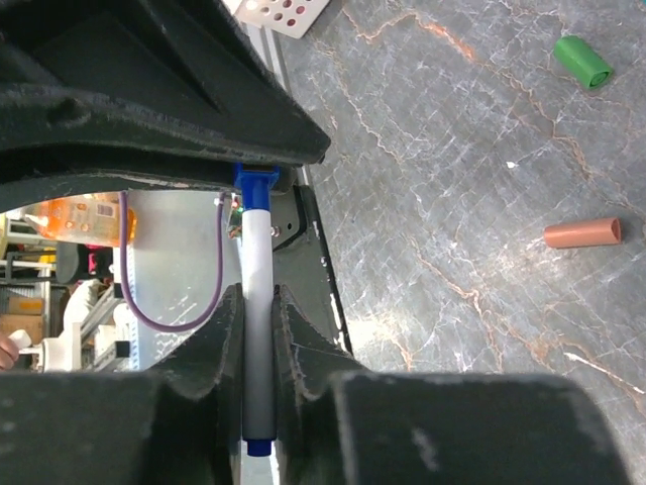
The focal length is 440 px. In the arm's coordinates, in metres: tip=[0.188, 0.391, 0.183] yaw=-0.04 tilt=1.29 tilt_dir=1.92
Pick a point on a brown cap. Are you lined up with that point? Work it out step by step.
Brown cap: pixel (586, 232)
Spot straight below the gripper: (504, 310)
Error right in the image ≈ 0.050 m
Error up in the image ≈ 0.035 m
Image right, in the arm's axes = (cos(yaw), sin(yaw)) = (cos(-0.04), sin(-0.04)) = (0.999, -0.040)
Image up, in the arm's axes = (-sin(yaw), cos(yaw)) = (0.040, 0.999)
Move = error right × image right + error up × image up = 0.050 × (0.999, -0.040) + 0.035 × (0.040, 0.999) = (0.051, 0.033) m
New position = tip + move = (0.188, 0.391) + (0.051, 0.033) = (0.239, 0.424) m
Distance to move = √(0.051² + 0.033²) = 0.061 m
Lined up (within 0.02 m)? 0.061 ≥ 0.02, so no
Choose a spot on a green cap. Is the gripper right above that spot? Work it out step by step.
Green cap: pixel (574, 55)
Spot straight below the gripper: (504, 310)
Error right in the image ≈ 0.057 m
Error up in the image ≈ 0.128 m
Image right, in the arm's axes = (cos(yaw), sin(yaw)) = (cos(-0.04), sin(-0.04)) = (0.999, -0.040)
Image up, in the arm's axes = (-sin(yaw), cos(yaw)) = (0.040, 0.999)
Move = error right × image right + error up × image up = 0.057 × (0.999, -0.040) + 0.128 × (0.040, 0.999) = (0.062, 0.126) m
New position = tip + move = (0.188, 0.391) + (0.062, 0.126) = (0.250, 0.517) m
Distance to move = √(0.062² + 0.126²) = 0.140 m
Lined up (within 0.02 m)? 0.140 ≥ 0.02, so no
